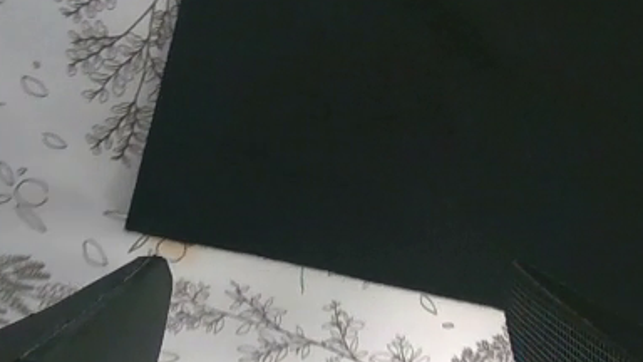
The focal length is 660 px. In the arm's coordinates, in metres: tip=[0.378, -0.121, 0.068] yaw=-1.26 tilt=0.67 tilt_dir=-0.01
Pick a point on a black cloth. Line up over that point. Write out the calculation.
Black cloth: pixel (556, 29)
Where the gripper would land: (292, 215)
Error right in the image ≈ 0.079 m
Error up in the image ≈ 0.054 m
Image right, in the arm's axes = (cos(yaw), sin(yaw)) = (cos(-1.26), sin(-1.26)) = (0.306, -0.952)
Image up, in the arm's axes = (-sin(yaw), cos(yaw)) = (0.952, 0.306)
Move = error right × image right + error up × image up = 0.079 × (0.306, -0.952) + 0.054 × (0.952, 0.306) = (0.076, -0.059) m
Goal = tip + move = (0.378, -0.121) + (0.076, -0.059) = (0.454, -0.180) m
Length of the move = √(0.076² + (-0.059)²) = 0.096 m
Lined up already (within 0.02 m)? 0.096 ≥ 0.02, so no
